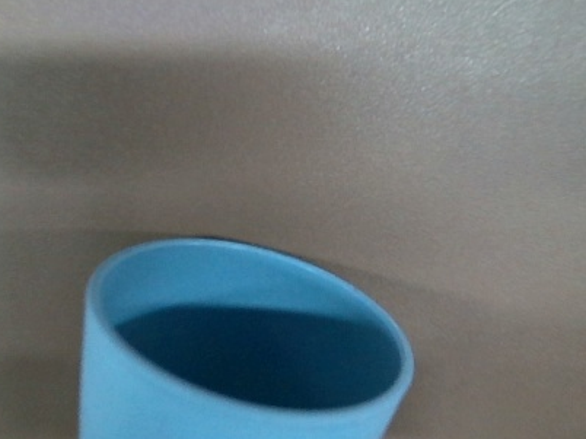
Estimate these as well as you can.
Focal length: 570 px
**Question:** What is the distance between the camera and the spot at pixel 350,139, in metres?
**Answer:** roughly 0.147 metres

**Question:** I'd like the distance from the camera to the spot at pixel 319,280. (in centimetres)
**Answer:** roughly 15.5 centimetres

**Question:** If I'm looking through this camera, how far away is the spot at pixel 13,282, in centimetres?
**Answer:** roughly 15.3 centimetres

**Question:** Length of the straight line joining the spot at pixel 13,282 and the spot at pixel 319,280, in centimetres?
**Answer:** roughly 8.7 centimetres

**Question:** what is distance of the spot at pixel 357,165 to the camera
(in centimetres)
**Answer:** roughly 14.9 centimetres

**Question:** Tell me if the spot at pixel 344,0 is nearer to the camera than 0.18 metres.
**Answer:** yes

